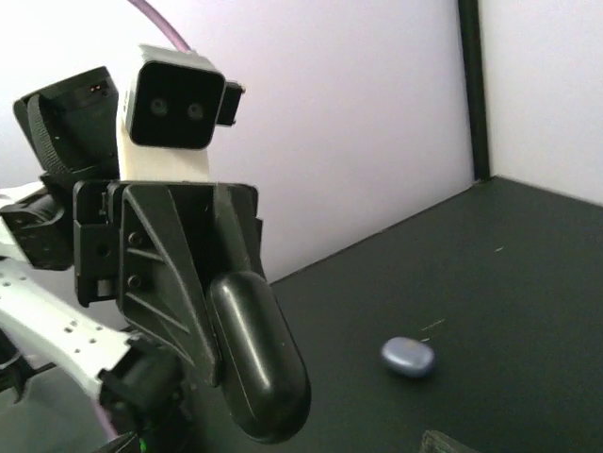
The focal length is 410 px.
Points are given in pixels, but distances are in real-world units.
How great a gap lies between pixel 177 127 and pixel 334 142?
62.8 centimetres

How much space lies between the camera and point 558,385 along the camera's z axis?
45.2 centimetres

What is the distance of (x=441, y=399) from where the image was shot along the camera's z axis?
471 mm

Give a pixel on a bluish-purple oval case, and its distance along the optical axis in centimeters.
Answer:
(408, 356), 50.4 centimeters

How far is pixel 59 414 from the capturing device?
59.8 cm

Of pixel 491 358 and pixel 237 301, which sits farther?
pixel 491 358

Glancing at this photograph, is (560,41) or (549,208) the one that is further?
(549,208)

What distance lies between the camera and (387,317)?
1.993 ft

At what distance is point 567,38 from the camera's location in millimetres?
662

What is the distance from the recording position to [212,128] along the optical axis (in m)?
0.201

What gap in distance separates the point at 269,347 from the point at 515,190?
0.811 metres

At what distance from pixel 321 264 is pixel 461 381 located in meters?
0.341

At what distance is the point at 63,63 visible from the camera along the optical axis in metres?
0.581

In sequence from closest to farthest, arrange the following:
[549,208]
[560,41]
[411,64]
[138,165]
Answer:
1. [138,165]
2. [560,41]
3. [549,208]
4. [411,64]

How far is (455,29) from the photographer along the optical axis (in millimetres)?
815

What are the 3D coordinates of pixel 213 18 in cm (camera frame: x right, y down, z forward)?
(-14.2, -33.2, 64.0)

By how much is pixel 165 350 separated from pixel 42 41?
0.478m

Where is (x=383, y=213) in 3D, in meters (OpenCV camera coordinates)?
(0.175, -0.027, 0.897)
